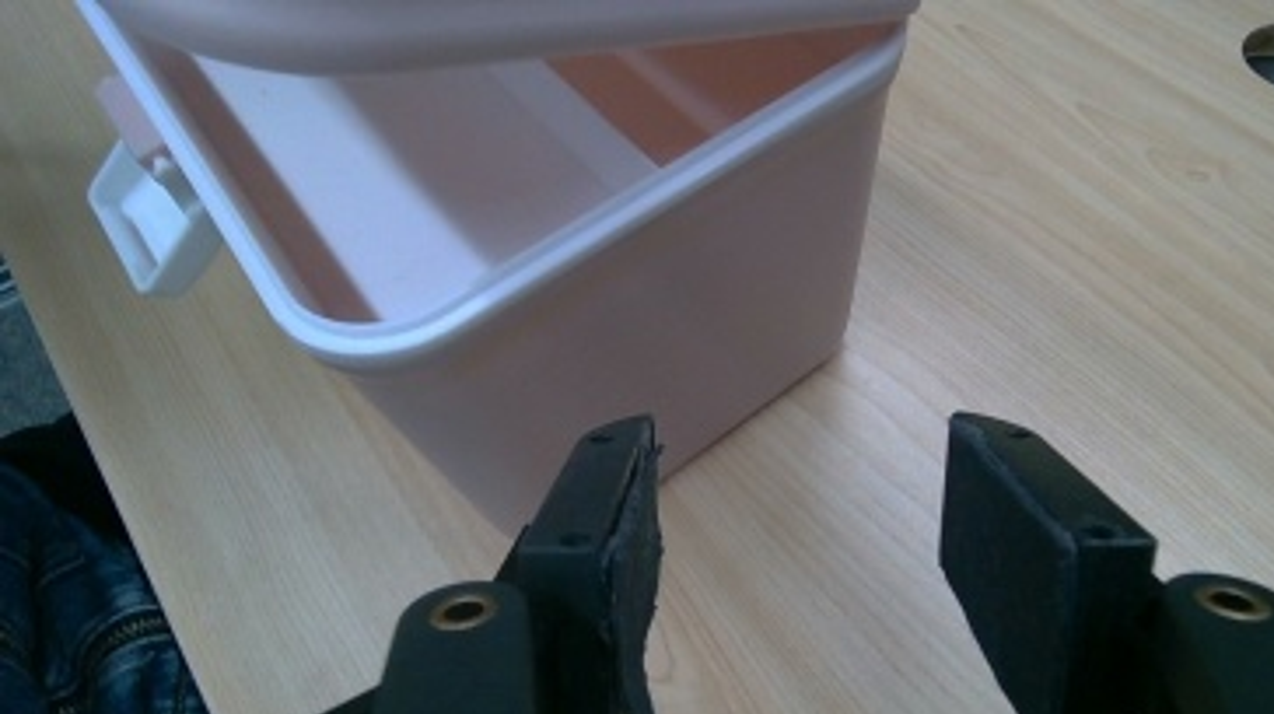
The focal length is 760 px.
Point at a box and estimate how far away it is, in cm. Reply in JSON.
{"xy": [631, 208], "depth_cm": 15.4}
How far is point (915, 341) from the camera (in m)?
0.292
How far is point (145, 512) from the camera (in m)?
0.270
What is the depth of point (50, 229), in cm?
33.8
